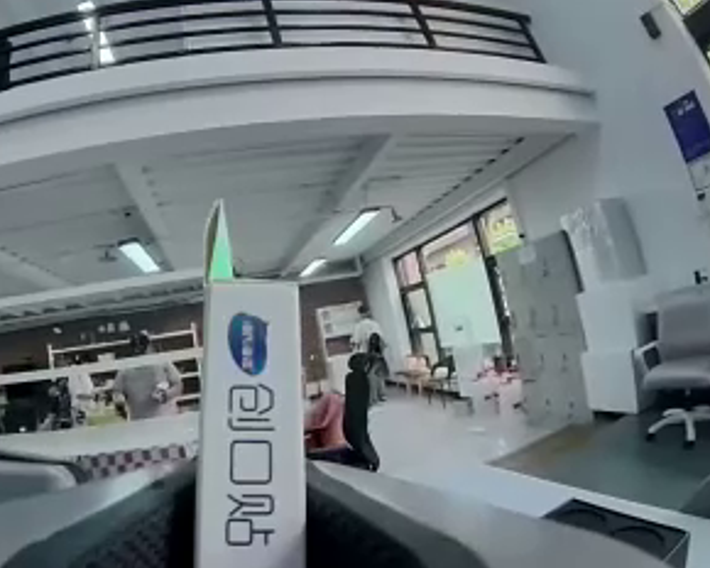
Is point [175, 439] more than 2.8 m from where the picture was taken? (Y/N)
=> N
camera to point [255, 133] distance pls
=> about 2.06 m
Depth check: is point [574, 285] in front of point [172, 454] from the camera's point of view? (Y/N)
=> N
Is the distance from the camera to point [564, 410] smaller than the distance from the camera to point [3, 55]? (Y/N)
=> N
